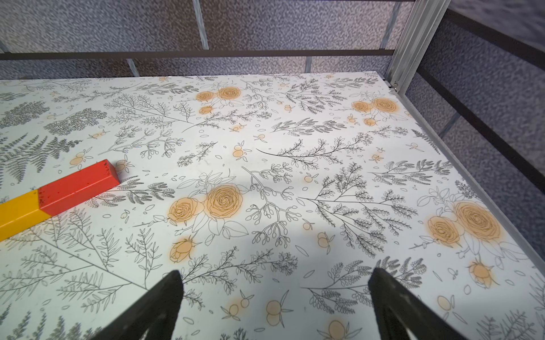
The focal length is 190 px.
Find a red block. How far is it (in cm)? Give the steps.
Pixel: (69, 191)
Endpoints: (70, 174), (83, 202)
Size in pixels = sqrt((83 - 70)^2 + (202 - 174)^2) = 31 px
Actual size: about 3.3 cm
Distance from the camera = focal length * actual size / size in pixels = 190 * 3.3 / 31 = 20.2 cm
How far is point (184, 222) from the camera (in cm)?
18.6
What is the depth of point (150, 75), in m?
0.409
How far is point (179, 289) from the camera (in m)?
0.094
